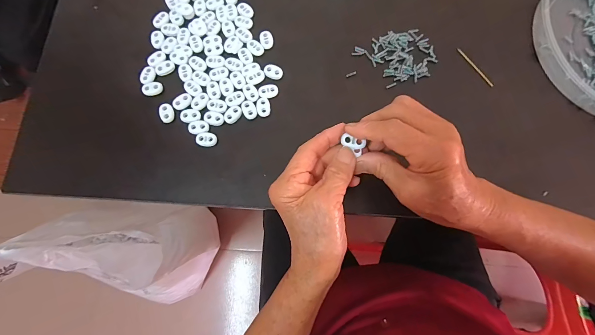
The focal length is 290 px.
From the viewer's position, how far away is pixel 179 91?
1.087 feet

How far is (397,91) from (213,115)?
21.3 cm

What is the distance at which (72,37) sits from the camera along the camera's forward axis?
36.0 cm

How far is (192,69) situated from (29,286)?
1.37 metres

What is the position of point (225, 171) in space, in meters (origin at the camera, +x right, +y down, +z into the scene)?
(-0.079, 0.005, 0.315)

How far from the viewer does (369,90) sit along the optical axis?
1.092 feet

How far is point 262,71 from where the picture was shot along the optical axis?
336mm

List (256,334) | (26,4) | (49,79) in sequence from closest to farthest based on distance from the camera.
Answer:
(256,334) → (49,79) → (26,4)

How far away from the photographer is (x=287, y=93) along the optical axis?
0.33 metres

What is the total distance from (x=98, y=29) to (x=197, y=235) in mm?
440

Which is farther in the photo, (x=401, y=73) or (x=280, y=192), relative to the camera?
(x=401, y=73)

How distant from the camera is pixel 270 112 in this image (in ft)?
1.07

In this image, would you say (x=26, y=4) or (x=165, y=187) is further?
(x=26, y=4)

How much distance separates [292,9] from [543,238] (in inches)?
13.84

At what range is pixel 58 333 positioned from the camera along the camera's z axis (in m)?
1.20

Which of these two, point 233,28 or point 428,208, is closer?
point 428,208

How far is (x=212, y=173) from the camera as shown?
0.31 metres

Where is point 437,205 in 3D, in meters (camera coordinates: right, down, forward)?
(0.110, 0.030, 0.226)

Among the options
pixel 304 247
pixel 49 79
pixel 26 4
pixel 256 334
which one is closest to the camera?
pixel 304 247

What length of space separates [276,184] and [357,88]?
168 mm

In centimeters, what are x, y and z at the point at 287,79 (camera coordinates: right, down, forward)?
(-1.2, -10.3, 33.6)

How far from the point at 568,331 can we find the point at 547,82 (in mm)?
584

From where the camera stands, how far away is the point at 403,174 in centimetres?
23.5
